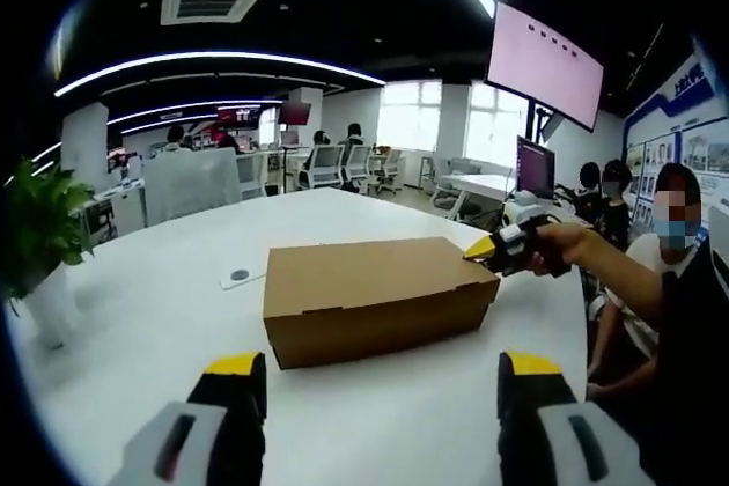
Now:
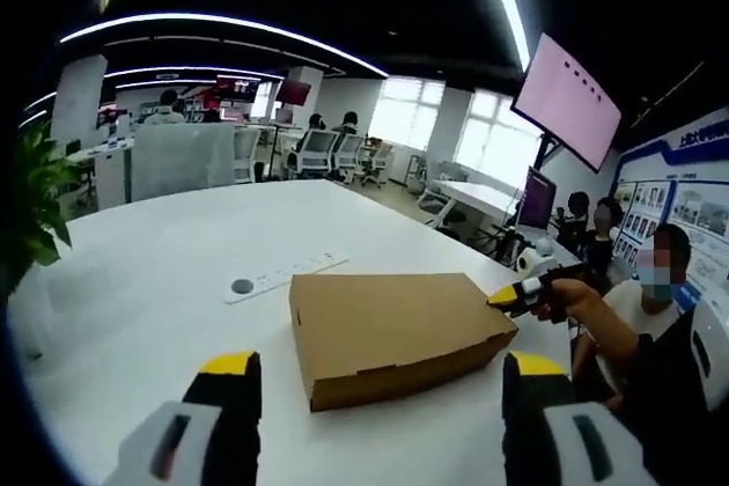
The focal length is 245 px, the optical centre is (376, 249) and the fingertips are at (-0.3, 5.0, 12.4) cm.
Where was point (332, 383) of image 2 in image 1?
[284, 325]
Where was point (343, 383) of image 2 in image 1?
[294, 327]
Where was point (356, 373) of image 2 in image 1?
[302, 313]
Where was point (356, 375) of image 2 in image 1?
[303, 316]
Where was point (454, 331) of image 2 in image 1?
[419, 281]
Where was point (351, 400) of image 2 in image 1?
[320, 357]
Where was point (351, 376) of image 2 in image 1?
[297, 316]
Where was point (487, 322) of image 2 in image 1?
[464, 275]
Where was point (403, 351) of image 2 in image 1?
[362, 297]
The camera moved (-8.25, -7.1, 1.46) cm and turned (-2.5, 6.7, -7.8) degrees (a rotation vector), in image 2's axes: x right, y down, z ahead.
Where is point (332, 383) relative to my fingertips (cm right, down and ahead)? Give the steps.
Same point in image 1: (284, 325)
Lens distortion: noticeable, but triangulation still works here
Without the rotation = (284, 325) rotated by (2.5, -6.7, 7.8) degrees = (242, 302)
Shift in x = 242 - 332 = -90 px
Pixels from centre = 242 - 376 = -134 px
Depth = (focal length * move right - pixels from centre * move ahead) / shift = (245 * (-8.25) - (-134) * 1.46) / (-90) = (-2021.25 - (-195.64)) / (-90) = -1825.61 / (-90) = 20.3 cm
Right of the camera ≈ -4.2 cm
Down from the camera ≈ 12.7 cm
From the fingertips = (right, down, depth) - fingertips = (-4.2, 12.7, 20.3) - (-0.3, 5.0, 12.4) = (-3.9, 7.7, 7.9) cm
Between the fingers? no
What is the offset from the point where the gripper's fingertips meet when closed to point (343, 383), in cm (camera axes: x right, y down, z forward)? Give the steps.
Same point in image 1: (294, 327)
Lens distortion: noticeable, but triangulation still works here
Without the rotation = (294, 327) rotated by (2.5, -6.7, 7.8) degrees = (252, 305)
Shift in x = 252 - 343 = -91 px
Pixels from centre = 252 - 376 = -124 px
Depth = (focal length * move right - pixels from centre * move ahead) / shift = (245 * (-8.25) - (-124) * 1.46) / (-91) = (-2021.25 - (-181.04)) / (-91) = -1840.21 / (-91) = 20.2 cm
Right of the camera ≈ -3.2 cm
Down from the camera ≈ 12.5 cm
From the fingertips = (right, down, depth) - fingertips = (-3.2, 12.5, 20.2) - (-0.3, 5.0, 12.4) = (-2.9, 7.5, 7.8) cm
Between the fingers? no
